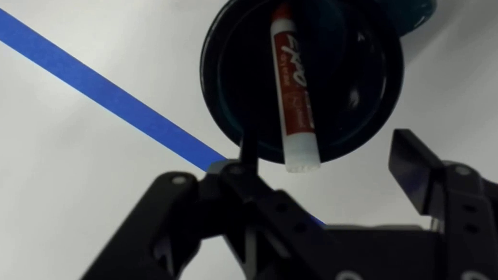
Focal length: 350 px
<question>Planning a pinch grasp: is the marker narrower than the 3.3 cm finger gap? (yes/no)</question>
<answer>yes</answer>
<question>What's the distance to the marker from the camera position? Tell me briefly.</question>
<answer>Looks like 19.5 cm.</answer>
